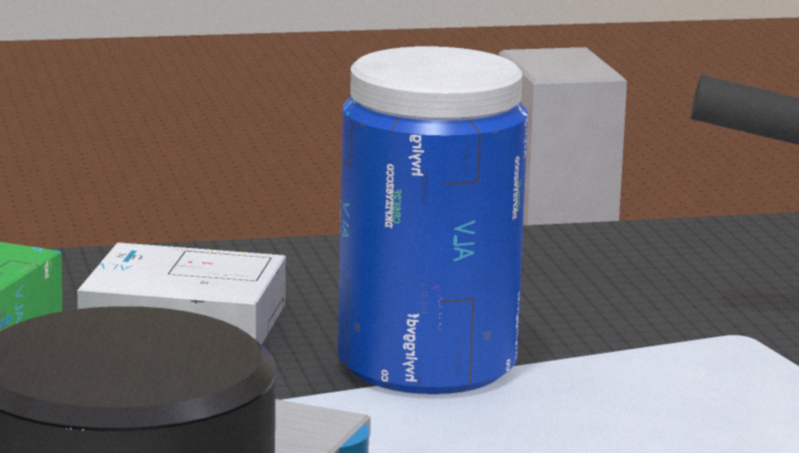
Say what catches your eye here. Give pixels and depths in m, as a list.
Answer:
- box (191,283): 1.191 m

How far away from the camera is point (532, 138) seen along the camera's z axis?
106.41 inches

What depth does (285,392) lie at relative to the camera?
1136 millimetres

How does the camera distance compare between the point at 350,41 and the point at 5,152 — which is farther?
the point at 350,41

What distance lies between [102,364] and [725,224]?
29.88 inches

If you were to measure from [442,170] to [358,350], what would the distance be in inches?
3.87

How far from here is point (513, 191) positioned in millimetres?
1121

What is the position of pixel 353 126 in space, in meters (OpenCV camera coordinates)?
(-0.020, -0.044, 1.113)

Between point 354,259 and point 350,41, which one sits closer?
point 354,259

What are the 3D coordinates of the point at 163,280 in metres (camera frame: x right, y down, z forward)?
(-0.112, 0.026, 1.194)

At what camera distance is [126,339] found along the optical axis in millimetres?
697

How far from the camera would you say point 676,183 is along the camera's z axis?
4563 mm

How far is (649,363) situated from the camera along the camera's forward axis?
1.18 metres

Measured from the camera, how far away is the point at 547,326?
4.026 ft

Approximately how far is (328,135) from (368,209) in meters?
3.69

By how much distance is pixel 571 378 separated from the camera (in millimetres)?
1159

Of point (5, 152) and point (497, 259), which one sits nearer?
point (497, 259)

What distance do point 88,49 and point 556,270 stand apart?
4.16m
